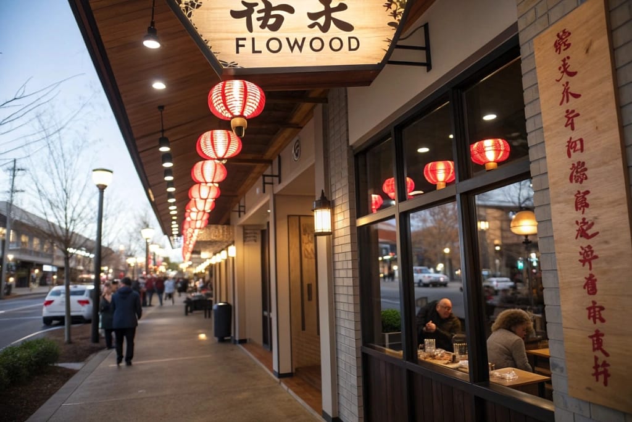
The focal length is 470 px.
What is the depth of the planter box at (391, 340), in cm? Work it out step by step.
Edges: (396, 331), (396, 351)
Physical size ≈ 19.1 cm
Apparent size = 351 - 331 = 20 px
Distance = focal length · physical size / apparent size = 470 · 19.1 / 20 = 448.9 cm
